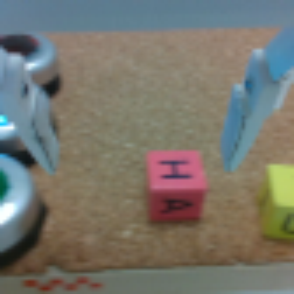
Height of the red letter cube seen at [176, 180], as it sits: 35 mm.
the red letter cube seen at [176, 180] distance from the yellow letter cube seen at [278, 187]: 64 mm.
